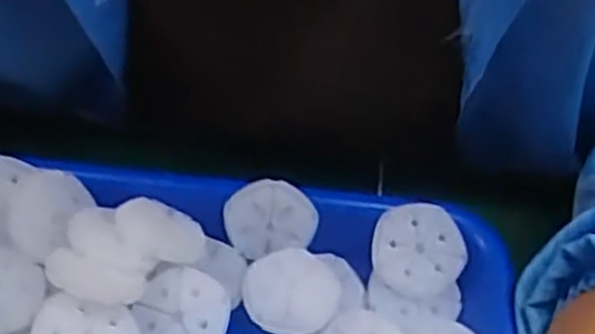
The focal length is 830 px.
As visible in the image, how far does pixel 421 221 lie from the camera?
34.5cm

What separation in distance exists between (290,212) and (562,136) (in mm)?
119

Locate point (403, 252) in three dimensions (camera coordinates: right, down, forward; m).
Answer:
(0.044, 0.035, 0.342)

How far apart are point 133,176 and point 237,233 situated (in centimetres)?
4.9

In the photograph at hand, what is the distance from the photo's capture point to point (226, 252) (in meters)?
0.353

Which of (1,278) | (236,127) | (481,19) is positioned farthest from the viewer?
(236,127)

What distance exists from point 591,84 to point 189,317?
182 mm

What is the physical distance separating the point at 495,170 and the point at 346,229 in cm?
8.0

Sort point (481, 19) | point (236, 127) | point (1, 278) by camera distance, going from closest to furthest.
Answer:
point (481, 19), point (1, 278), point (236, 127)

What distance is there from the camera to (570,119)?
339mm

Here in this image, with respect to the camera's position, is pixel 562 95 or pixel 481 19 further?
pixel 562 95

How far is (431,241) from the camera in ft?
1.124

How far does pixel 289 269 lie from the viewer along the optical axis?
0.340m

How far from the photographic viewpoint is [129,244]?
32.5cm

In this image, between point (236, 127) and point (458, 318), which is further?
point (236, 127)

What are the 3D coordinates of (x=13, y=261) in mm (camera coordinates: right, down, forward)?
(-112, 37, 329)

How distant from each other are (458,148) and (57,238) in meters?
0.177

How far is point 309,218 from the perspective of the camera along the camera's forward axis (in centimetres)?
34.7

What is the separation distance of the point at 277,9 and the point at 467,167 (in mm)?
120

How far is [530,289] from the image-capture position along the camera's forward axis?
318 millimetres

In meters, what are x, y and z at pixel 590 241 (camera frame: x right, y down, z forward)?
(0.104, 0.026, 0.293)

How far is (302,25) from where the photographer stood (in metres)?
0.338
